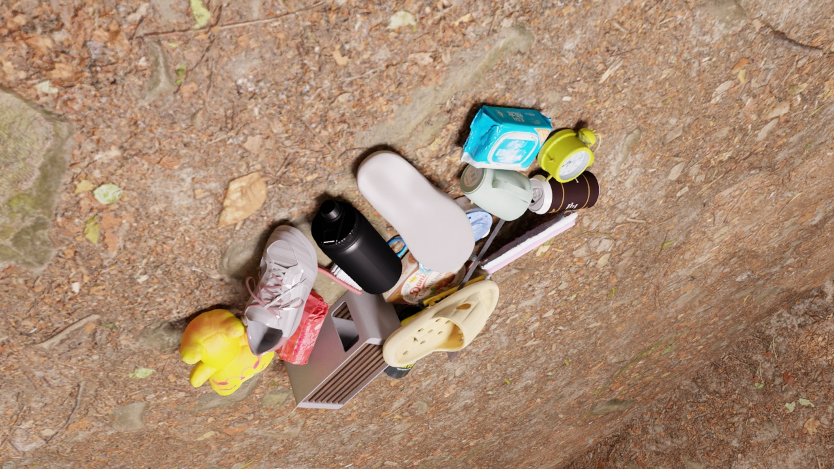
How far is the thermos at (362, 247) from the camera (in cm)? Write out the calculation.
Opposite edges: (319, 209), (395, 285)
Real size parallel to the image plane ≈ 17.4 cm
Size in the image = √((395 - 319)² + (285 - 209)²) = 107 px
Focal length ≈ 600 px
Distance = focal length · real size / size in the image = 600 · 17.4 / 107 = 97.6 cm
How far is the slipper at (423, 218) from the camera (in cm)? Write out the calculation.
Opposite edges: (369, 155), (461, 266)
Real size parallel to the image plane ≈ 23.6 cm
Size in the image = √((461 - 369)² + (266 - 155)²) = 144 px
Distance = focal length · real size / size in the image = 600 · 23.6 / 144 = 98.3 cm
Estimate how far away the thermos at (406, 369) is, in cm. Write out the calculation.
Opposite edges: (414, 307), (396, 378)
Real size parallel to the image plane ≈ 15.7 cm
Size in the image = √((414 - 396)² + (378 - 307)²) = 73 px
Distance = focal length · real size / size in the image = 600 · 15.7 / 73 = 129.0 cm
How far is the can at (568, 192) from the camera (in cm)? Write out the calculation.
Opposite edges: (532, 195), (599, 189)
Real size parallel to the image plane ≈ 12.4 cm
Size in the image = √((599 - 532)² + (195 - 189)²) = 67 px
Distance = focal length · real size / size in the image = 600 · 12.4 / 67 = 111.0 cm
